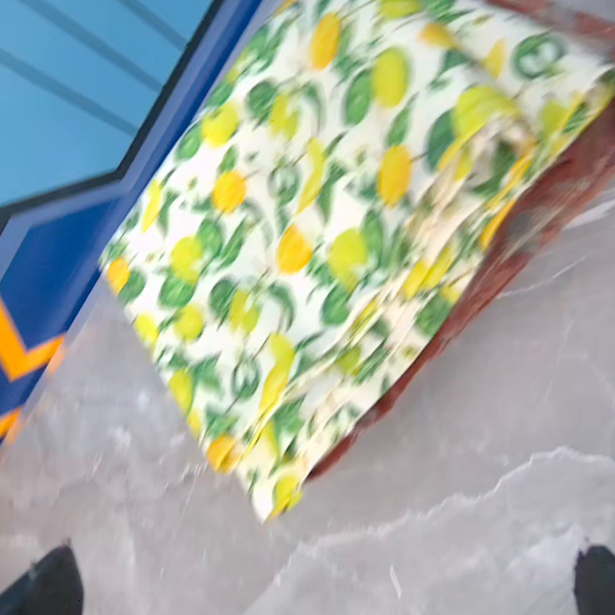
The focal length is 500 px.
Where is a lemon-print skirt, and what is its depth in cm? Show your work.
Pixel: (291, 260)
Opposite edges: (179, 404), (482, 0)
Size in pixels = √((482 - 179)² + (404 - 0)²) = 505 px
Real size ≈ 21.9 cm
Depth = focal length · real size / size in pixels = 500 · 21.9 / 505 = 21.7 cm
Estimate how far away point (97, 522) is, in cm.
35.7
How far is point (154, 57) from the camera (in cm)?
37.1
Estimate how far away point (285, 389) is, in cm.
21.4
